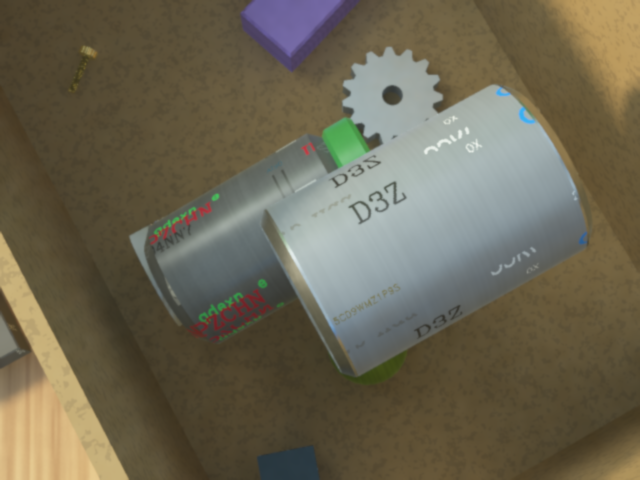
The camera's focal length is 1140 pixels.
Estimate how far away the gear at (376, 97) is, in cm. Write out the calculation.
Physical size ≈ 4.7 cm
Opposite edges: (347, 113), (426, 70)
Size in the image = √((426 - 347)² + (113 - 70)²) = 90 px
Distance from the camera = focal length × physical size / size in the image = 1140 × 4.7 / 90 = 59.5 cm
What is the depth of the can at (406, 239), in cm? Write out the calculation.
Physical size ≈ 11.0 cm
Opposite edges: (300, 298), (566, 152)
Size in the image = √((566 - 300)² + (298 - 152)²) = 303 px
Distance from the camera = focal length × physical size / size in the image = 1140 × 11.0 / 303 = 41.4 cm
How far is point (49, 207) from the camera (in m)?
0.529
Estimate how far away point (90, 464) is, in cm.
57.5
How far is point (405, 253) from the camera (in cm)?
40.5
